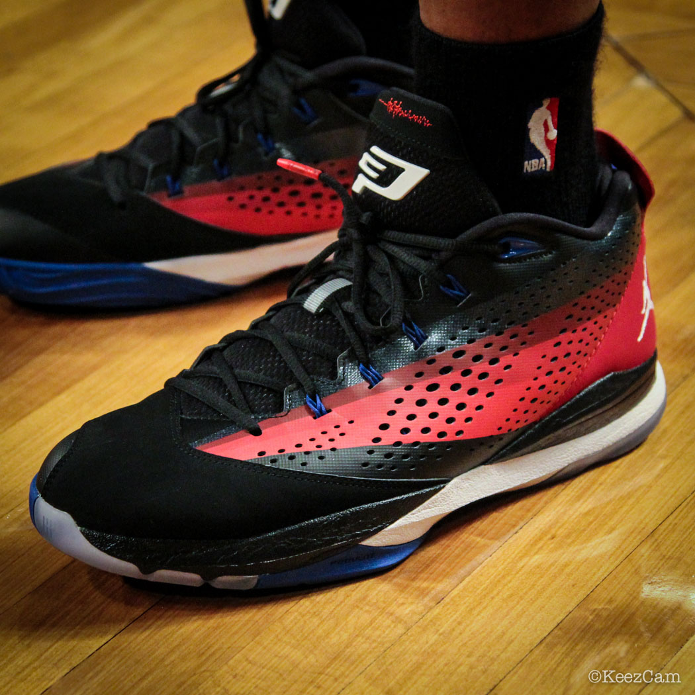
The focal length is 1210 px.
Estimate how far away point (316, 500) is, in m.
0.537
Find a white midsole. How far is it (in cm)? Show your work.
Position in the image: (523, 469)
Edges: (363, 544), (665, 400)
Span in pixels = √((665 − 363)² + (544 − 400)²) = 335 px
True span ≈ 15.9 cm
Distance from the camera = focal length × true span ÷ span in pixels = 1210 × 15.9 ÷ 335 = 57.4 cm
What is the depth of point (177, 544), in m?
0.533
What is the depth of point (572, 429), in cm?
57.4
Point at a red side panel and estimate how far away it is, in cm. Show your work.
Position in the image: (265, 202)
Edges: (154, 198), (350, 183)
Span in pixels = √((350 − 154)² + (198 − 183)²) = 197 px
True span ≈ 11.6 cm
Distance from the camera = focal length × true span ÷ span in pixels = 1210 × 11.6 ÷ 197 = 71.2 cm
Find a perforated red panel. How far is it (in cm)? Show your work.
Position in the image: (463, 383)
Edges: (203, 449), (641, 317)
Span in pixels = √((641 − 203)² + (449 − 317)²) = 457 px
True span ≈ 20.6 cm
Distance from the camera = focal length × true span ÷ span in pixels = 1210 × 20.6 ÷ 457 = 54.5 cm
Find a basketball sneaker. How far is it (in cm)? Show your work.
Position in the image: (380, 381)
Edges: (69, 552), (648, 202)
Span in pixels = √((648 − 69)² + (552 − 202)²) = 677 px
True span ≈ 30.4 cm
Distance from the camera = focal length × true span ÷ span in pixels = 1210 × 30.4 ÷ 677 = 54.3 cm
